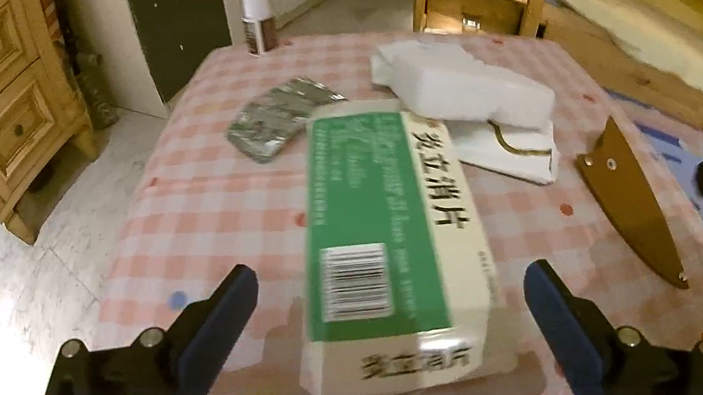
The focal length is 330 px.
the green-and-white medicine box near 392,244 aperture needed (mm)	79
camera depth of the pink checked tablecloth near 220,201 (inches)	7.2
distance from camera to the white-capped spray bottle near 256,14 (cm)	27.8
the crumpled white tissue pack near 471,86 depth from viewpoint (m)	0.193
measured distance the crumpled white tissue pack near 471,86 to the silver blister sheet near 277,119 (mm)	131
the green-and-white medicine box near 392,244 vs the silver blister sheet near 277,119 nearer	green-and-white medicine box
